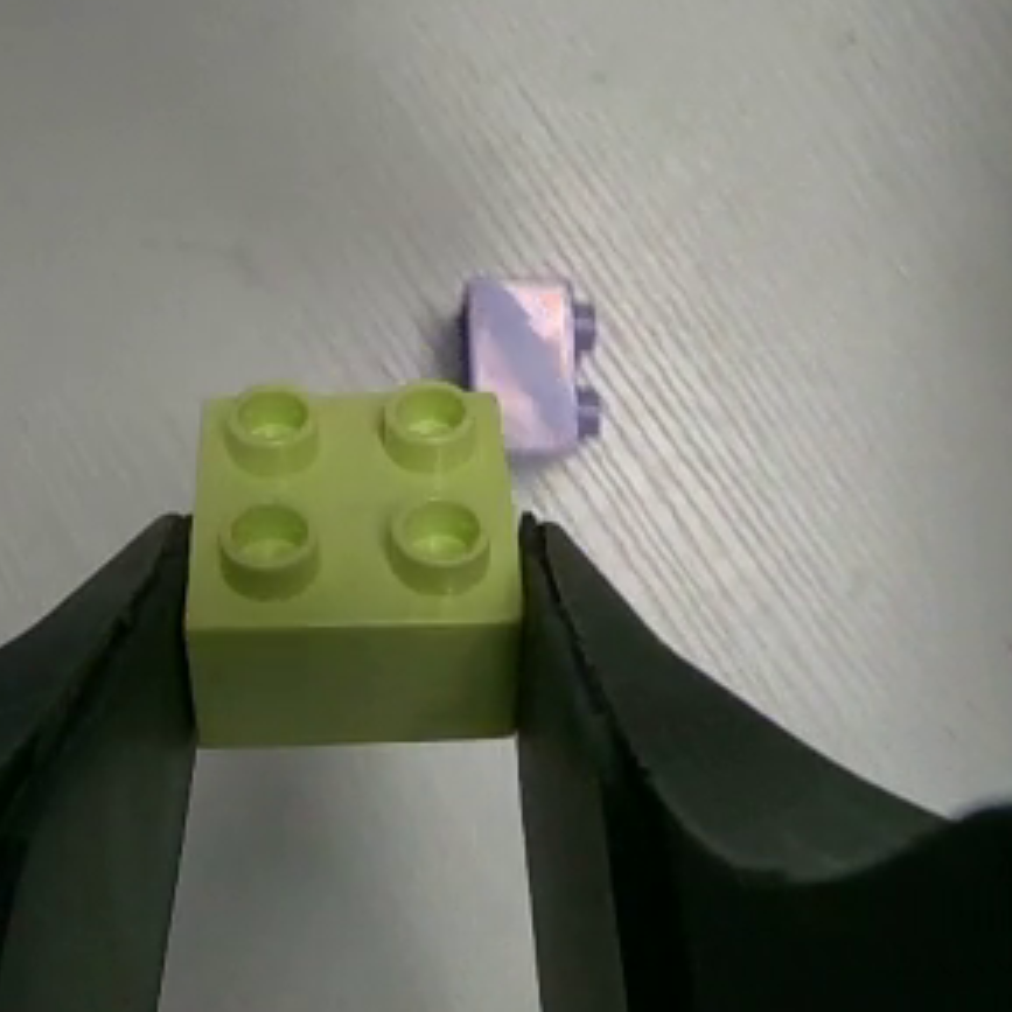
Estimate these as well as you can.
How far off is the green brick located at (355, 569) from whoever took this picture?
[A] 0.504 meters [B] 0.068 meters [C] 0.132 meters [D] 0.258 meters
C

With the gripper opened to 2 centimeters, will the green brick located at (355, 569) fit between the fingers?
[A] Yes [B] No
B

